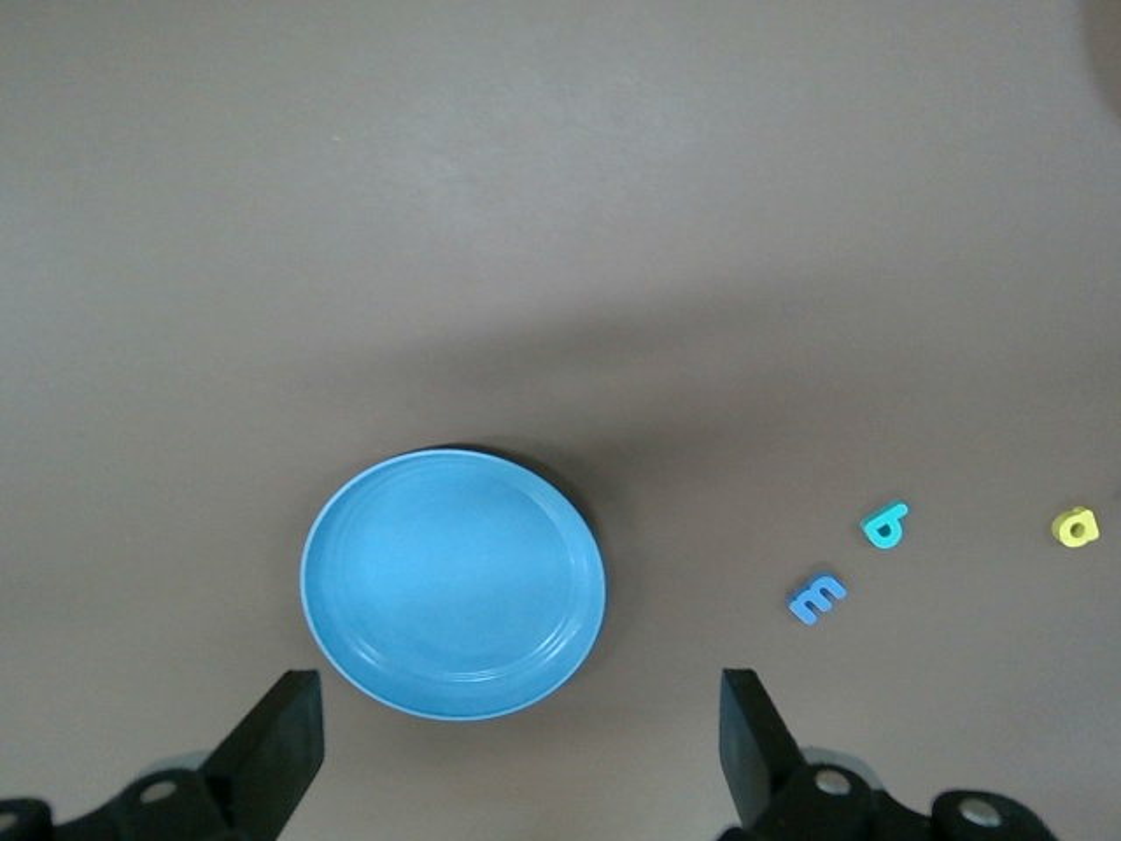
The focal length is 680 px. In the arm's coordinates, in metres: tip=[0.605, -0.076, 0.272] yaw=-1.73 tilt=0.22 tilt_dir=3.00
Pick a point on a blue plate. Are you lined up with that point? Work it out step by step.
Blue plate: at (452, 586)
Spot straight below the gripper: (547, 392)
Offset right in the picture ≈ -0.068 m
Offset up in the picture ≈ -0.131 m
Picture right, in the arm's axes = (cos(yaw), sin(yaw)) = (cos(-1.73), sin(-1.73)) = (-0.159, -0.987)
Picture up, in the arm's axes = (-sin(yaw), cos(yaw)) = (0.987, -0.159)
Move = offset right × picture right + offset up × picture up = -0.068 × (-0.159, -0.987) + (-0.131) × (0.987, -0.159) = (-0.118, 0.088) m
New position = tip + move = (0.605, -0.076) + (-0.118, 0.088) = (0.487, 0.012) m
Length of the move = √((-0.118)² + 0.088²) = 0.147 m
Lined up (within 0.02 m)? 0.147 ≥ 0.02, so no
